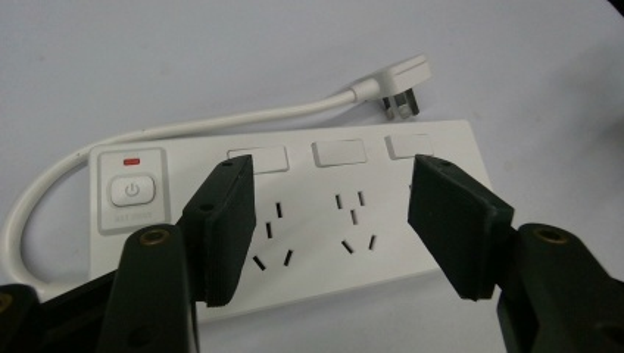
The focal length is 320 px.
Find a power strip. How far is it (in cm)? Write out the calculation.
Pixel: (336, 243)
Opposite edges: (283, 133), (294, 300)
Size in the image = √((294 − 283)² + (300 − 133)²) = 167 px
True size ≈ 8.2 cm
Distance from the camera = focal length × true size / size in the image = 320 × 8.2 / 167 = 15.7 cm
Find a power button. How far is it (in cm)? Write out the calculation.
Pixel: (133, 187)
Opposite edges: (111, 191), (153, 191)
Size in the image = 153 − 111 = 42 px
True size ≈ 1.8 cm
Distance from the camera = focal length × true size / size in the image = 320 × 1.8 / 42 = 13.7 cm
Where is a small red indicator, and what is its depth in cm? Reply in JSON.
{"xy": [131, 161], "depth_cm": 14.6}
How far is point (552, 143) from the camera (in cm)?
24.8
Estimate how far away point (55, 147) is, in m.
0.164
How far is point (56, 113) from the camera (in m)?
0.169
